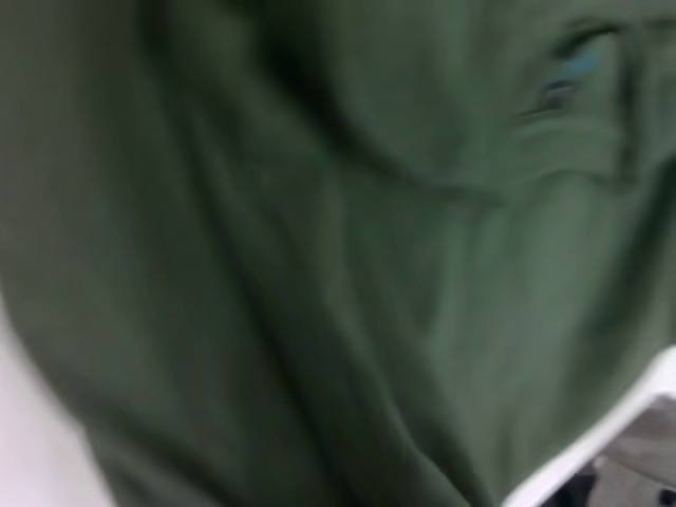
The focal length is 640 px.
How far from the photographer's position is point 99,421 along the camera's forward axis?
18.3 cm

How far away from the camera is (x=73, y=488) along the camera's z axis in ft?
0.590

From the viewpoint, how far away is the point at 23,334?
0.169 meters

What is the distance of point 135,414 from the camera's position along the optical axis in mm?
190

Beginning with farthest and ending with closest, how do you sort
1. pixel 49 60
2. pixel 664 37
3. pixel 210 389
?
pixel 664 37 > pixel 210 389 > pixel 49 60

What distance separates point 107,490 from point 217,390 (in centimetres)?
4.4

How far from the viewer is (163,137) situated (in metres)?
0.193

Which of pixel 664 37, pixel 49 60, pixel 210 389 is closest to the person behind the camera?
pixel 49 60

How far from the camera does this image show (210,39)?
197mm

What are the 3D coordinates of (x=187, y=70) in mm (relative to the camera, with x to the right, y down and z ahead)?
(-43, -56, 194)

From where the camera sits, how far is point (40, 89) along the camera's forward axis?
168 millimetres

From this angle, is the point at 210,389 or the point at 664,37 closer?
the point at 210,389

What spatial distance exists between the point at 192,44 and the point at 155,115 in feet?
0.080

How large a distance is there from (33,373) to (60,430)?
0.059ft

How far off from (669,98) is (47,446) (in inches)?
14.59

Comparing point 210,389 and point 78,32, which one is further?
point 210,389

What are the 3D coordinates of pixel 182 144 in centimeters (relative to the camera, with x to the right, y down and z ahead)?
(-4.5, -3.5, 19.7)

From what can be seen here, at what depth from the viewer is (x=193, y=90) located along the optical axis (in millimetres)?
197

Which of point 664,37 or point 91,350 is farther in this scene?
point 664,37

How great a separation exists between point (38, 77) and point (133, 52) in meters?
0.028

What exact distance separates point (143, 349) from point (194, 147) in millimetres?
63

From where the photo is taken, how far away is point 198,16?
19.4cm

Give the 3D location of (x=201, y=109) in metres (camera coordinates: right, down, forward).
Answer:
(-0.040, -0.046, 0.199)
